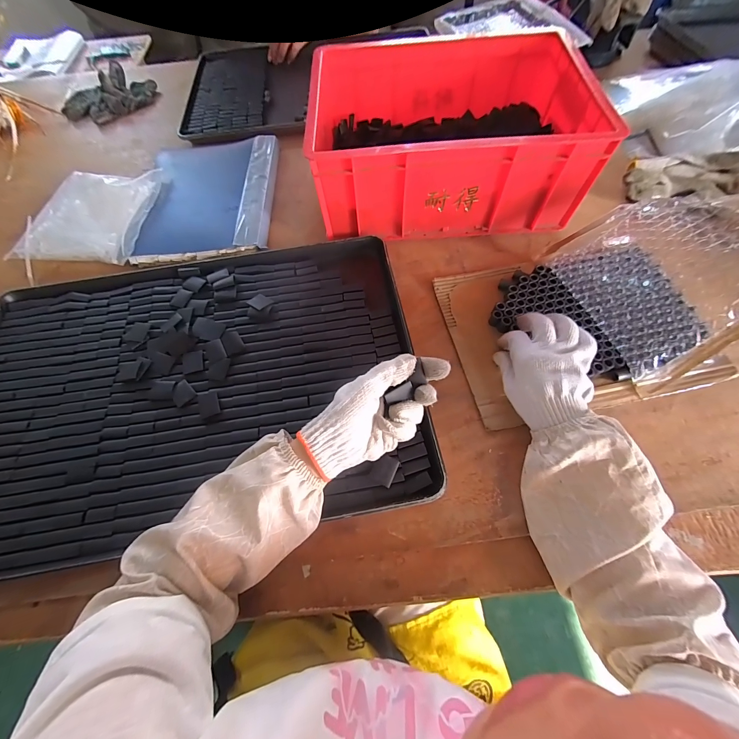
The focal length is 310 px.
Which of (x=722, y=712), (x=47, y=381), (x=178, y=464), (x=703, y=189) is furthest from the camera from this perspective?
(x=703, y=189)

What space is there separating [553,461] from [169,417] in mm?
436

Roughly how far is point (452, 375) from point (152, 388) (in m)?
0.388

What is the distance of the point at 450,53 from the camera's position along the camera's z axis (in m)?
0.536

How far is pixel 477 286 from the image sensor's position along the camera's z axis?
0.463 m

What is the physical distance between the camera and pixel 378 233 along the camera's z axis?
51.1cm

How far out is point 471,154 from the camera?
400 millimetres

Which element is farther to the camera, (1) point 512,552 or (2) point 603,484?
(1) point 512,552

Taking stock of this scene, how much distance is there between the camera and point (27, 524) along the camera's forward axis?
1.120 ft

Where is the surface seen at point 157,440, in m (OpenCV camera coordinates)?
(-0.258, 0.086, 0.379)

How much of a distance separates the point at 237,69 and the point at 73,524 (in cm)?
106.9

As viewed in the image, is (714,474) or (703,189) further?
(703,189)

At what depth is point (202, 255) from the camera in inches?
19.99

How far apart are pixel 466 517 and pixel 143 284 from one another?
56.6cm

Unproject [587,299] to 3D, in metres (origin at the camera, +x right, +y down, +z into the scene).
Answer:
(0.289, -0.092, 0.413)

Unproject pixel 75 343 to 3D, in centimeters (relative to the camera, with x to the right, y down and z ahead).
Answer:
(-41.5, -3.7, 44.1)

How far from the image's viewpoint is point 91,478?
0.359 m

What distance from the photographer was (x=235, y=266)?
0.489 metres

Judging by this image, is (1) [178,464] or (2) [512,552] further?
(1) [178,464]

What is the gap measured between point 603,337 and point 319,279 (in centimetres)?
39.3

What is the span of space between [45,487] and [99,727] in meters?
0.308

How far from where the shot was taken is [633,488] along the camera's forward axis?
0.917 ft

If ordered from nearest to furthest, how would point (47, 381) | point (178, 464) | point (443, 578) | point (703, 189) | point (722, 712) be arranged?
point (722, 712)
point (443, 578)
point (178, 464)
point (47, 381)
point (703, 189)
